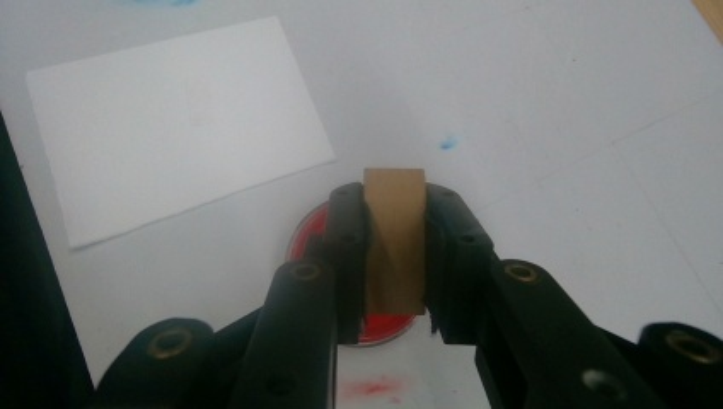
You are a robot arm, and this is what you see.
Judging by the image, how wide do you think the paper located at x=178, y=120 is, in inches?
Approximately 5.6 inches.
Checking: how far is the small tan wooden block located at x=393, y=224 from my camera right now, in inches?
Approximately 3.7 inches.
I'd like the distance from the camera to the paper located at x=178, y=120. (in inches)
Approximately 8.3 inches.
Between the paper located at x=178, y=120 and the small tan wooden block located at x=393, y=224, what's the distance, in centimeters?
Approximately 17.1 centimeters.
